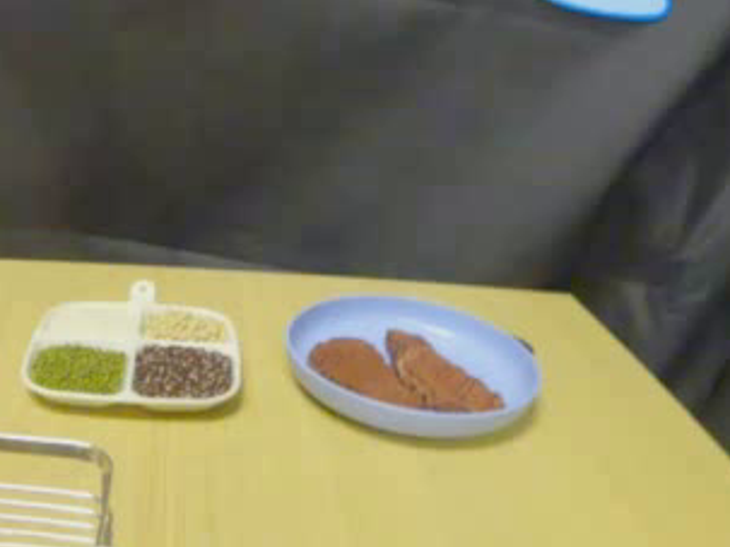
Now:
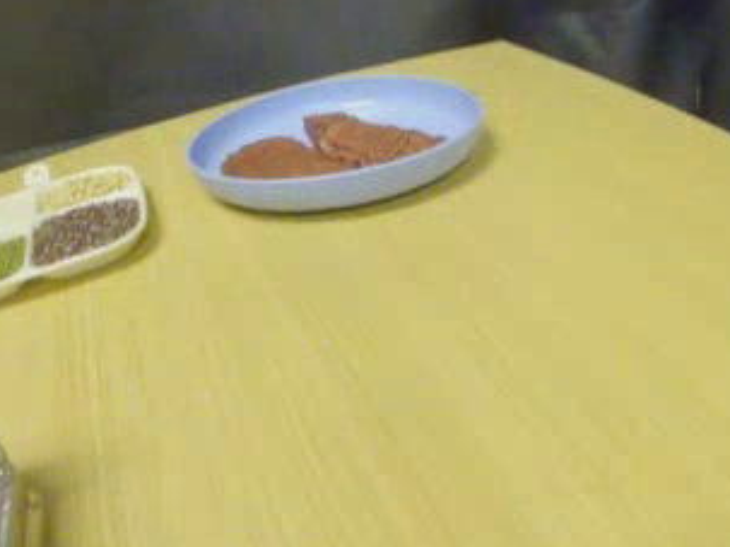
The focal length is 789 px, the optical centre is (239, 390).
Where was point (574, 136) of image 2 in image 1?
[604, 430]
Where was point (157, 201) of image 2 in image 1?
[248, 367]
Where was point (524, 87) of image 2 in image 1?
[577, 365]
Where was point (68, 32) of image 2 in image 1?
[209, 155]
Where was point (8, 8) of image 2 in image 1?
[167, 114]
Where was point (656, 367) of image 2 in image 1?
out of view
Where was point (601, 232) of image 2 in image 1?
[594, 515]
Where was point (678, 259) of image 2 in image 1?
out of view
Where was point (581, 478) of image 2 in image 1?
out of view
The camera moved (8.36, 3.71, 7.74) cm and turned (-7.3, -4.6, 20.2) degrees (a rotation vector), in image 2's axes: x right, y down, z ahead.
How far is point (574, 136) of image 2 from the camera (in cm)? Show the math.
Match in image 1: (604, 430)
Lens distortion: too large to triangulate
Depth ≈ 45.4 cm
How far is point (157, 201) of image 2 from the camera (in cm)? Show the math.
Match in image 1: (248, 367)
Lens distortion: too large to triangulate
Depth ≈ 52.0 cm
